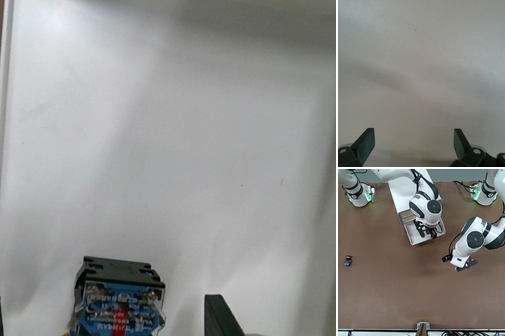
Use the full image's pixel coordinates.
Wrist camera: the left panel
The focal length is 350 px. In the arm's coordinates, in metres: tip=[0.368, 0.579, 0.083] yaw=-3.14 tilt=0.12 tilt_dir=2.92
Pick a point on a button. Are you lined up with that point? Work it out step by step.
Button: at (117, 319)
Where the gripper would land: (103, 302)
Offset right in the image ≈ 0.004 m
Offset up in the image ≈ 0.006 m, after correcting for the viewing angle (in raw pixels, the point is below the landing spot)
Image right, in the arm's axes = (cos(yaw), sin(yaw)) = (cos(-3.14), sin(-3.14)) = (-1.000, -0.002)
Image up, in the arm's axes = (-sin(yaw), cos(yaw)) = (0.002, -1.000)
Move = offset right · image right + offset up · image up = 0.004 · (-1.000, -0.002) + 0.006 · (0.002, -1.000) = (-0.004, -0.006) m
New position = tip + move = (0.368, 0.579) + (-0.004, -0.006) = (0.364, 0.573) m
Length of the move = √((-0.004)² + (-0.006)²) = 0.007 m
Lined up (within 0.02 m)? 0.007 < 0.02, so yes
